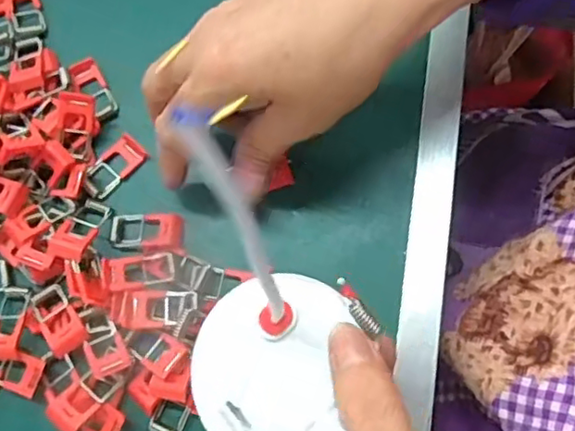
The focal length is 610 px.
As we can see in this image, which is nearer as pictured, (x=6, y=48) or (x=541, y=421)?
(x=541, y=421)

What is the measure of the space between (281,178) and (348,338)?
0.120 meters

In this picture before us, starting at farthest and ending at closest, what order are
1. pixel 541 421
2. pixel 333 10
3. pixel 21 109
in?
pixel 21 109, pixel 541 421, pixel 333 10

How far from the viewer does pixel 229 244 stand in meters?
0.315

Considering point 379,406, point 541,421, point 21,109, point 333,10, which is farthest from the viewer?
point 21,109

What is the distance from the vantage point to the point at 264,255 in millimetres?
314

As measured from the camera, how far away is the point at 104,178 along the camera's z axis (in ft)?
1.070

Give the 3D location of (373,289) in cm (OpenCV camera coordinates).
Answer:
(4.3, 3.7, 30.6)

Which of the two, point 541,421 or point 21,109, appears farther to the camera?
point 21,109

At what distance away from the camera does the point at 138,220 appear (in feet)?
1.045

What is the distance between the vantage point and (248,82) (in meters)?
0.242

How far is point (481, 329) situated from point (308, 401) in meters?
0.152

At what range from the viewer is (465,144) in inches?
17.17

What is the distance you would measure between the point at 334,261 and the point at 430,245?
6.1cm

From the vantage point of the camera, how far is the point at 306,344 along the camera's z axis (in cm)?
22.5

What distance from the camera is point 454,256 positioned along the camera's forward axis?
402mm

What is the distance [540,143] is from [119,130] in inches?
10.85

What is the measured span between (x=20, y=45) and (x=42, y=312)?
15.3 centimetres

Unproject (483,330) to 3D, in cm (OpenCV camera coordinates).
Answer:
(10.6, 6.2, 33.2)

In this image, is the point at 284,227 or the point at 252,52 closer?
the point at 252,52

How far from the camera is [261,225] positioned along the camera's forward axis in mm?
316

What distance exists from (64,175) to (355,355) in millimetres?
191

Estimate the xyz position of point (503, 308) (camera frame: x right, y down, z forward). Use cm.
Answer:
(11.7, 5.0, 33.1)
